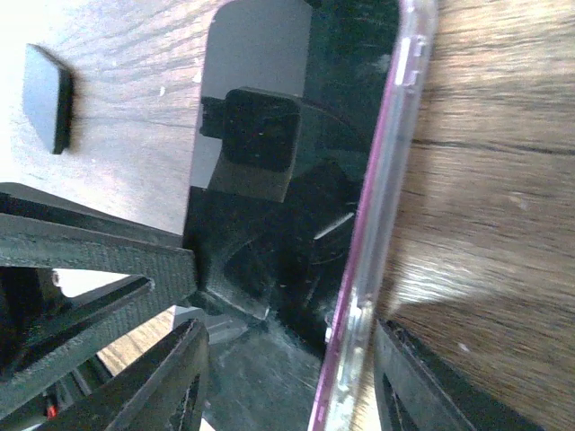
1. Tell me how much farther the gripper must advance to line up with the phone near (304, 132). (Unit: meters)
0.029 m
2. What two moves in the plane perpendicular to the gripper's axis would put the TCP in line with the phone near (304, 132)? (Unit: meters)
right: 0.003 m and up: 0.051 m
